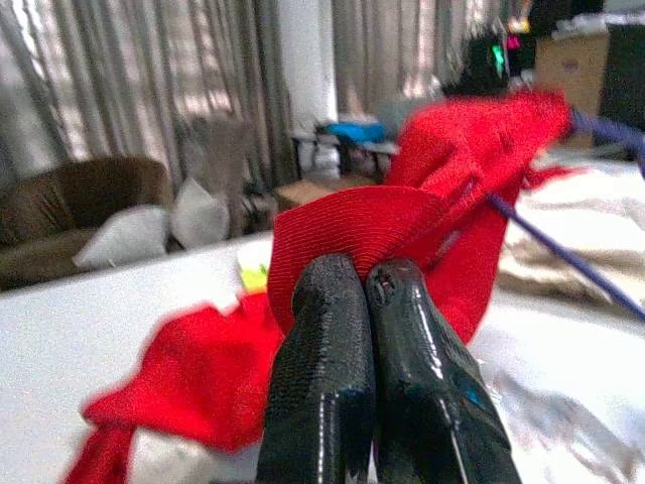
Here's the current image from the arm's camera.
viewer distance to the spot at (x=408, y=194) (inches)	3.9
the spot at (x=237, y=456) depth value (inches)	9.7
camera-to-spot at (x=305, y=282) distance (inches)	3.3
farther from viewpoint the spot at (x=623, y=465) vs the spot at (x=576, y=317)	spot at (x=576, y=317)
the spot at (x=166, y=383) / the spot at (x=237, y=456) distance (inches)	3.0
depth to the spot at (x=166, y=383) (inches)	11.2
